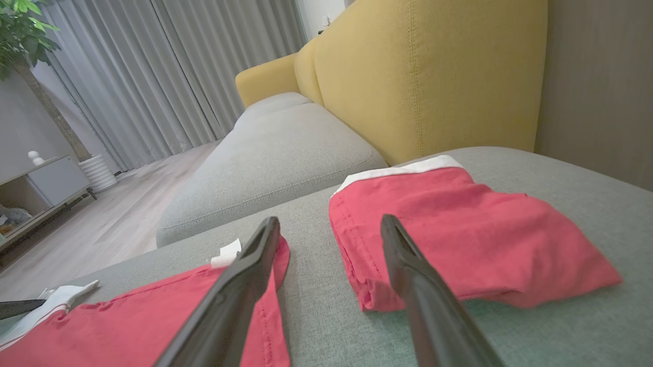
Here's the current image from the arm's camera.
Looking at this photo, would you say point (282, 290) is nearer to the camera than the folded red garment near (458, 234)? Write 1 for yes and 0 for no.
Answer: 0
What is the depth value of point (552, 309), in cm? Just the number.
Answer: 14.5
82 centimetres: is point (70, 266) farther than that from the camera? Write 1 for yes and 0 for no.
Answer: 1
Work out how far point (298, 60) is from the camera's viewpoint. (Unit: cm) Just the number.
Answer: 200.8
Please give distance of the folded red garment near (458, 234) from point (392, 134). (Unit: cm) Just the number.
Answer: 45.4
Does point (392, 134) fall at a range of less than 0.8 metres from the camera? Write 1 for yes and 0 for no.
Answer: 1
